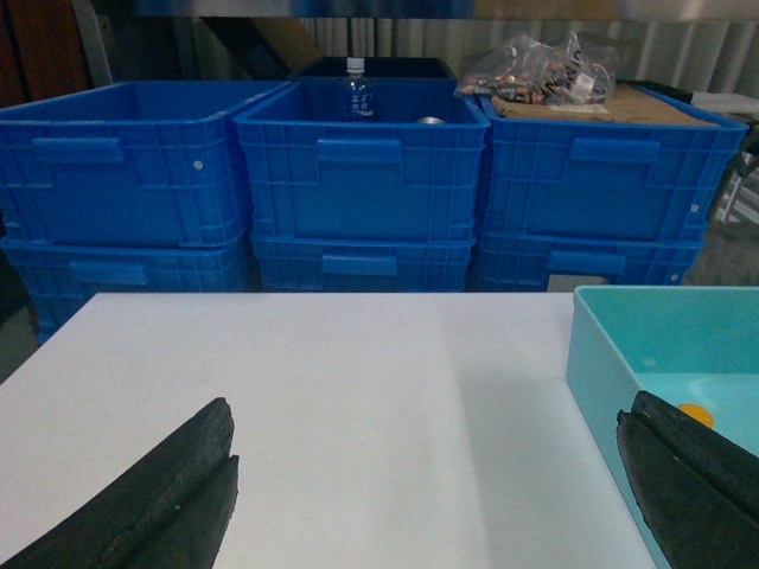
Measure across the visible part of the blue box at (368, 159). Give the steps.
Physical span: about 29.0 cm
Opposite edges: (247, 155), (478, 163)
Span in pixels = sqrt((478 - 247)^2 + (163 - 155)^2) = 231 px
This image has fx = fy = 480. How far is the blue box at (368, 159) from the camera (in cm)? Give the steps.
Depth = focal length * physical span / span in pixels = 480 * 29.0 / 231 = 60.3 cm
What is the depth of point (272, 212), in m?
0.64
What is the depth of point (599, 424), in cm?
40.4
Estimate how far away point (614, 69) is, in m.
0.87
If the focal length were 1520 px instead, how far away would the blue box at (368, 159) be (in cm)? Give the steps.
Depth = focal length * physical span / span in pixels = 1520 * 29.0 / 231 = 190.8 cm
